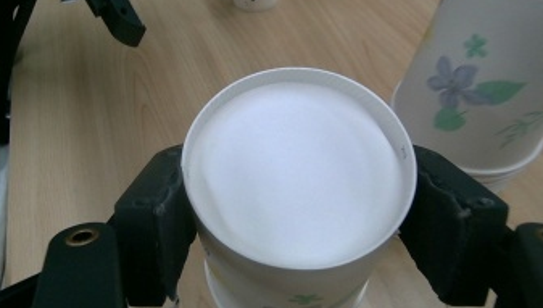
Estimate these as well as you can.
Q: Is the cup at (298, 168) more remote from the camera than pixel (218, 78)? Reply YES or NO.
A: NO
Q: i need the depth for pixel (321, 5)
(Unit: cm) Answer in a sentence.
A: Measured from the camera, pixel (321, 5) is 39.5 cm away.
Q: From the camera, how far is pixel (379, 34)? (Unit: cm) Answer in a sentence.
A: Measured from the camera, pixel (379, 34) is 36.0 cm away.
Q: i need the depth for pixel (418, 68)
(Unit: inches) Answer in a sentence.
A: Along the camera's viewing axis, pixel (418, 68) is 6.1 in out.
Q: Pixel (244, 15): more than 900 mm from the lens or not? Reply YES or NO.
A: NO
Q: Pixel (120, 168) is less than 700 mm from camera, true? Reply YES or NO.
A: YES
